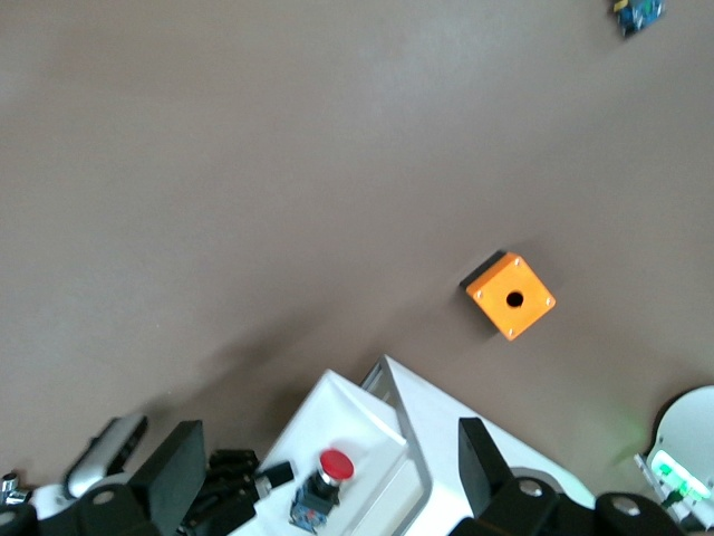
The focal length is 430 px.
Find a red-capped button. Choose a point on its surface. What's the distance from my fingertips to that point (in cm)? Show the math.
Where the fingertips would meet: pixel (331, 427), depth ≈ 16.4 cm
Red-capped button: pixel (338, 468), depth ≈ 43.7 cm
Ahead = object depth - fingertip depth = 43.7 - 16.4 = 27.3 cm
Right of the fingertips ≈ -1.0 cm
Down from the fingertips ≈ 14.2 cm
Total distance = sqrt(ahead^2 + right^2 + down^2) = sqrt(27.3^2 + (-1.0)^2 + 14.2^2) = 30.8 cm
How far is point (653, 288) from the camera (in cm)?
58.8
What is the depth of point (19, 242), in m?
0.543
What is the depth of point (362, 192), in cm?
54.6
